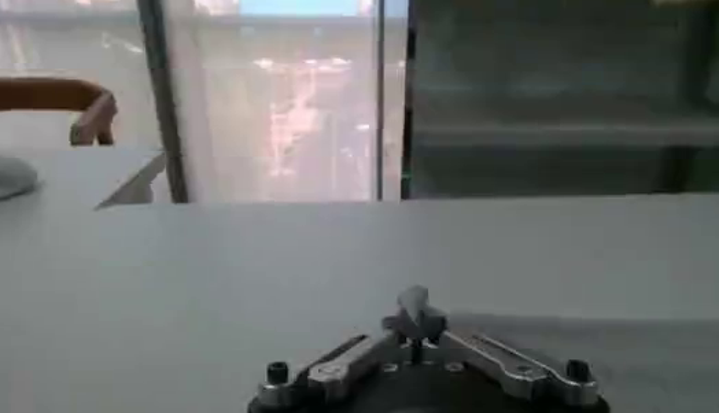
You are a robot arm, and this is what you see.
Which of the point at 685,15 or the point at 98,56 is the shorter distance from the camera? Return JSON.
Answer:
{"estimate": "point at 685,15"}
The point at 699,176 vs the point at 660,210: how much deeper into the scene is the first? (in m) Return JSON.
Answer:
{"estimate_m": 0.89}
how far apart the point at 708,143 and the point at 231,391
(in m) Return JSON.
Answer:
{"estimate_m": 1.19}
